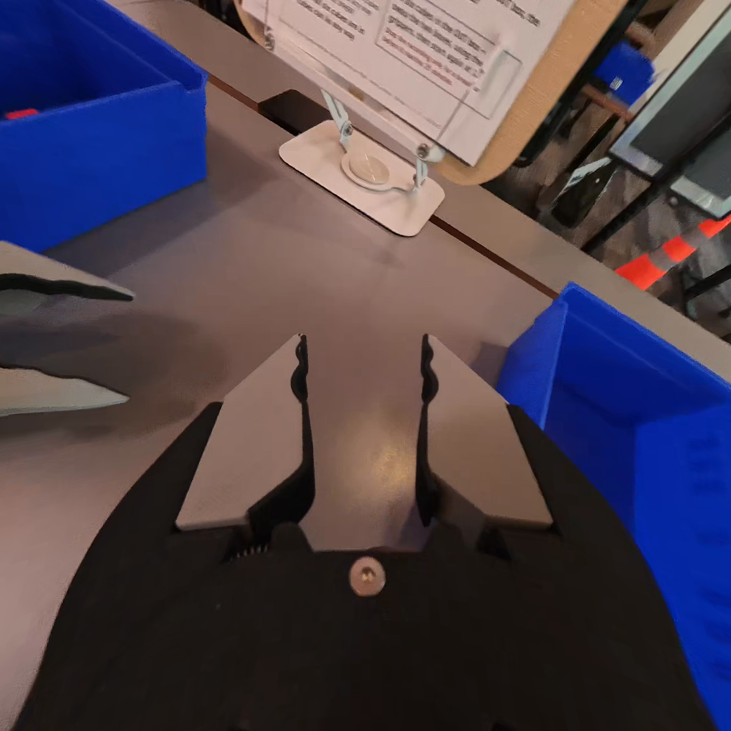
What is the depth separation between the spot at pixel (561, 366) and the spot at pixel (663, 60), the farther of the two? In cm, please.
Roughly 241.1 cm.
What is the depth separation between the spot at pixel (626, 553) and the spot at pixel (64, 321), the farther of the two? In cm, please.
Roughly 19.1 cm.
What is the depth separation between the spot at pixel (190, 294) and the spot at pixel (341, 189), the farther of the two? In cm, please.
Roughly 13.4 cm.
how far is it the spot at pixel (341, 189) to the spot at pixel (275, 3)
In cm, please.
I get 17.5 cm.
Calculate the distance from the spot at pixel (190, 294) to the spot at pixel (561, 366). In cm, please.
I get 41.1 cm.
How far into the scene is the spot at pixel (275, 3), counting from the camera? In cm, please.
Approximately 29.5 cm.
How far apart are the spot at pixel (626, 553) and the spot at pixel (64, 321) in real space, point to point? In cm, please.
Roughly 35.5 cm in a straight line.
